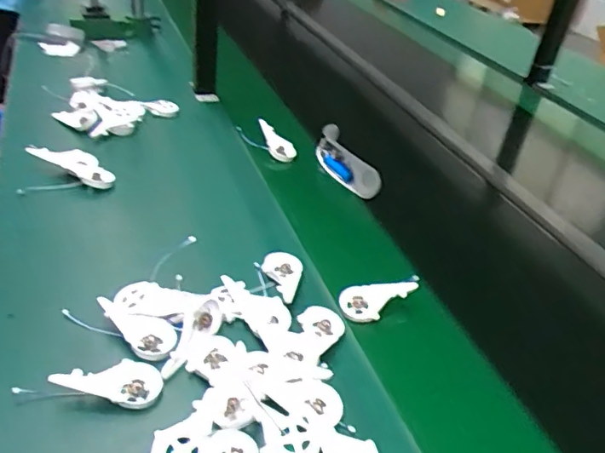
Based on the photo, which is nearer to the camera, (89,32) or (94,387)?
(94,387)

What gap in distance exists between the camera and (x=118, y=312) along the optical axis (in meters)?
0.580

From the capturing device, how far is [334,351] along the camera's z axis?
21.87 inches

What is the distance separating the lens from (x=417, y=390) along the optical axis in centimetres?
58.1

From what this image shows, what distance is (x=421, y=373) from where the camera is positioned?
1.938ft

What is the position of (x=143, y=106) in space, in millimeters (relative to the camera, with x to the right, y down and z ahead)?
(-312, -235, 1044)

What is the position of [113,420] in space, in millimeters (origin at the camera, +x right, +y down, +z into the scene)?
(-178, 182, 501)

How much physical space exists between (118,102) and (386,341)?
0.734 metres

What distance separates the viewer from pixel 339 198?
87.1cm

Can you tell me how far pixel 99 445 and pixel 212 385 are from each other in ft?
0.377

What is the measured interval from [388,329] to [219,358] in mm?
203

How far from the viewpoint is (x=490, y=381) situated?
56.8cm

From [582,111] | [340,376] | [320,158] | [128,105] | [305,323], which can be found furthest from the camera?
[582,111]

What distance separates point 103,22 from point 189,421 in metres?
1.315

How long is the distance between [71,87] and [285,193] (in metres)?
0.516

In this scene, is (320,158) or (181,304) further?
(320,158)

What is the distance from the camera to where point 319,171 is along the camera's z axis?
0.920 m

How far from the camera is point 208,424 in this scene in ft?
1.581

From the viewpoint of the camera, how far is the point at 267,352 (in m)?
0.552

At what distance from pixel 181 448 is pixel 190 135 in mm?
625

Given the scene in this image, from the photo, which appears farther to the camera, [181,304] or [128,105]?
[128,105]

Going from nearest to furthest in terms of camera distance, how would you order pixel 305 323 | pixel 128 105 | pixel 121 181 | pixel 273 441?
pixel 273 441
pixel 305 323
pixel 121 181
pixel 128 105

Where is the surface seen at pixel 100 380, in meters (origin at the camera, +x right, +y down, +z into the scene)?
(-0.190, 0.145, 0.502)
